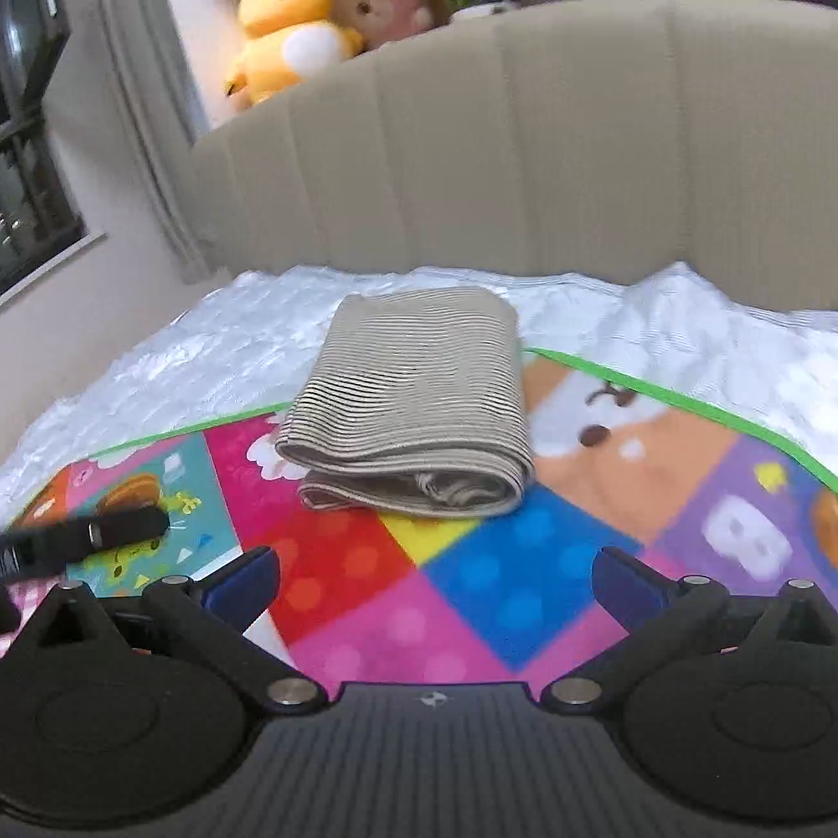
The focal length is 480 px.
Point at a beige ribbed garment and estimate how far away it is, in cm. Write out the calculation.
Position in the image: (408, 414)
Opposite edges: (286, 415), (522, 398)
Size in pixels = sqrt((522 - 286)^2 + (415 - 398)^2) = 237 px
Physical size: about 15.1 cm
Distance from the camera = focal length * physical size / size in pixels = 480 * 15.1 / 237 = 30.6 cm
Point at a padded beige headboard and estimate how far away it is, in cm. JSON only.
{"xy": [766, 144], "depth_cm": 30.1}
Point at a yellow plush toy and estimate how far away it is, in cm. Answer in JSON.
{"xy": [293, 42], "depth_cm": 66.8}
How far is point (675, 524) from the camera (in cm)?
23.6
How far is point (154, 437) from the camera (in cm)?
44.9
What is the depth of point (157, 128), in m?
1.10
